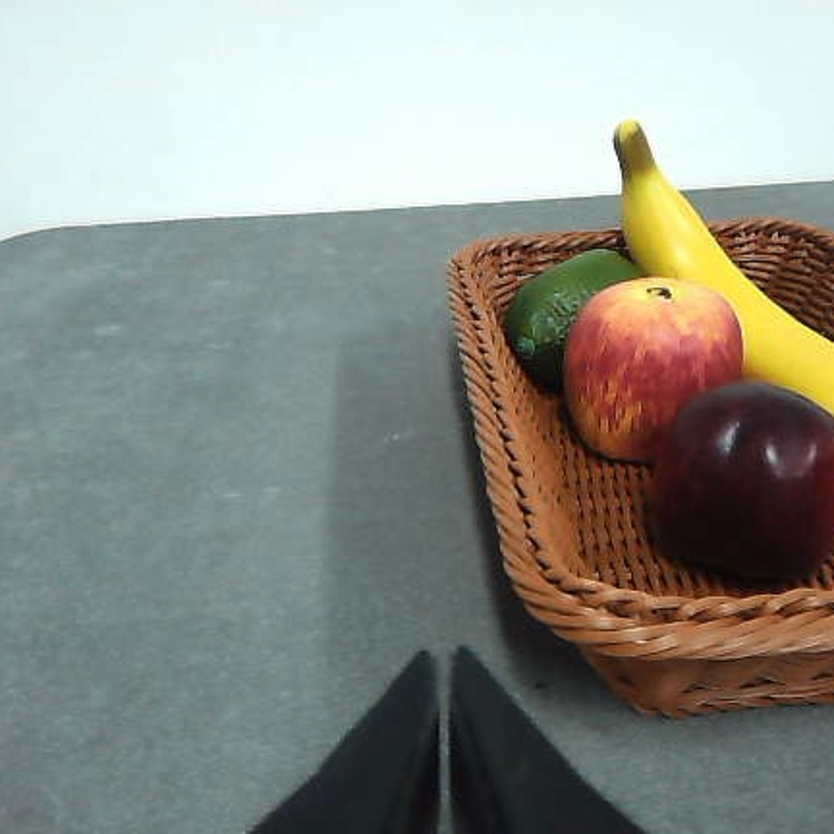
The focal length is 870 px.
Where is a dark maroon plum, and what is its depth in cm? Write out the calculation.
Pixel: (753, 483)
Opposite edges: (727, 571), (781, 388)
Size in pixels = sqrt((781 - 727)^2 + (571 - 388)^2) = 191 px
Physical size ≈ 6.2 cm
Depth = focal length * physical size / size in pixels = 870 * 6.2 / 191 = 28.2 cm
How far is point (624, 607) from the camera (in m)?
0.213
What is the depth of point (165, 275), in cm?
59.6
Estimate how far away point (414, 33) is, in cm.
63.9
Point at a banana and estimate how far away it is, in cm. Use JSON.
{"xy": [668, 240], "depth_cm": 40.2}
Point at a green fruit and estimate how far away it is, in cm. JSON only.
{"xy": [549, 300], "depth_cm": 39.1}
